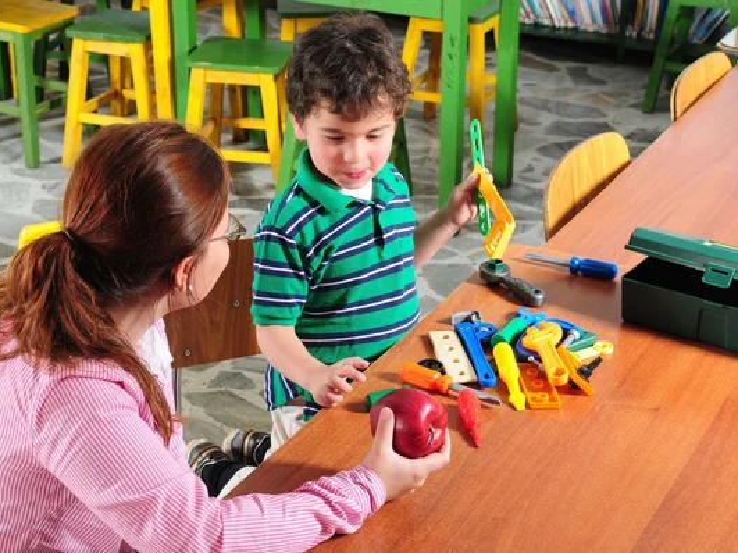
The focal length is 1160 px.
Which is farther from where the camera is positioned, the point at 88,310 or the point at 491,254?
the point at 491,254

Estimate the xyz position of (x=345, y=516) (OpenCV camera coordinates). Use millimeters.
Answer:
(-27, 278, 1345)

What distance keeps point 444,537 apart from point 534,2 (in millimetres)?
4830

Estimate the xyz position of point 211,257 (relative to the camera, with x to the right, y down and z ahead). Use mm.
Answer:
(-198, -24, 1459)

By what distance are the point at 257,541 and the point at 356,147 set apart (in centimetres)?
77

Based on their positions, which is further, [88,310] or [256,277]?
[256,277]

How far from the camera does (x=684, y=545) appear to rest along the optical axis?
1341 millimetres

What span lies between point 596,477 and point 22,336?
2.35ft

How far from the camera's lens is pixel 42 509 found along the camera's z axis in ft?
4.47

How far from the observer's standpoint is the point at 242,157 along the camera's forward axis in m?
4.26

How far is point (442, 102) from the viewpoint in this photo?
155 inches

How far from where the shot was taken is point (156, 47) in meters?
4.23

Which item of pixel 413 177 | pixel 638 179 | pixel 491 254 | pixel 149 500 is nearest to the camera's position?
pixel 149 500

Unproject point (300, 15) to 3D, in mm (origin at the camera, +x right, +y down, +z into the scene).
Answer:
(-250, -958, 4266)

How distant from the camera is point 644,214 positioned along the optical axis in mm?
2162

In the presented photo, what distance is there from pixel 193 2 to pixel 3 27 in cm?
81

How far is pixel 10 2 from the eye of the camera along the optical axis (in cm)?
465

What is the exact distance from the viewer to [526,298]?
1859 mm

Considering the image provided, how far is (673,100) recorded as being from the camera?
278cm

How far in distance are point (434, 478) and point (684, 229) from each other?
0.87 meters

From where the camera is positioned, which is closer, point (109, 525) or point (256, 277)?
point (109, 525)

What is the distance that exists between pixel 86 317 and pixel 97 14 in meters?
3.43

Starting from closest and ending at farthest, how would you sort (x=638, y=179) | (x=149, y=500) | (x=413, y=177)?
(x=149, y=500) → (x=638, y=179) → (x=413, y=177)
